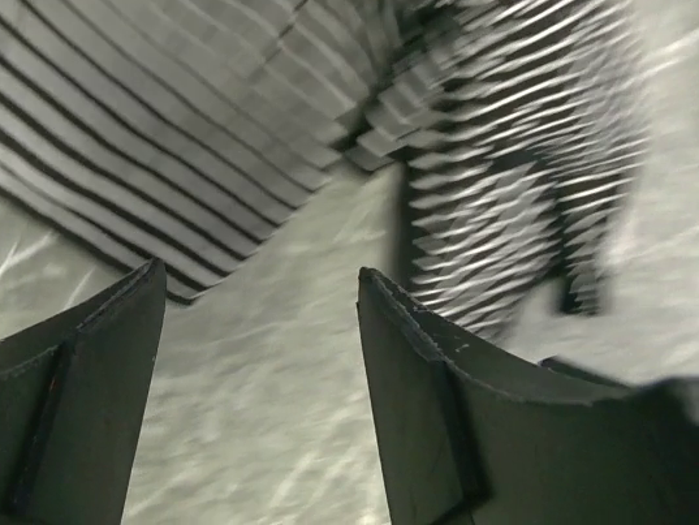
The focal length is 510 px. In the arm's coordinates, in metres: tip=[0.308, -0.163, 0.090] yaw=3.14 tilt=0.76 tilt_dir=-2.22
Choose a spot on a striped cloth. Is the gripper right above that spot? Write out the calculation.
Striped cloth: at (159, 78)
Going straight down, the gripper lands at: (174, 207)
Gap right in the picture ~ -0.003 m
Gap up in the picture ~ 0.053 m
Picture right, in the arm's axes = (cos(yaw), sin(yaw)) = (cos(3.14), sin(3.14)) = (-1.000, 0.002)
Picture up, in the arm's axes = (-sin(yaw), cos(yaw)) = (-0.002, -1.000)
Move = gap right * picture right + gap up * picture up = -0.003 * (-1.000, 0.002) + 0.053 * (-0.002, -1.000) = (0.003, -0.053) m
Goal = tip + move = (0.308, -0.163) + (0.003, -0.053) = (0.311, -0.216) m
Length of the move = sqrt(0.003**2 + (-0.053)**2) = 0.053 m
Lined up (within 0.02 m)? 0.053 >= 0.02, so no
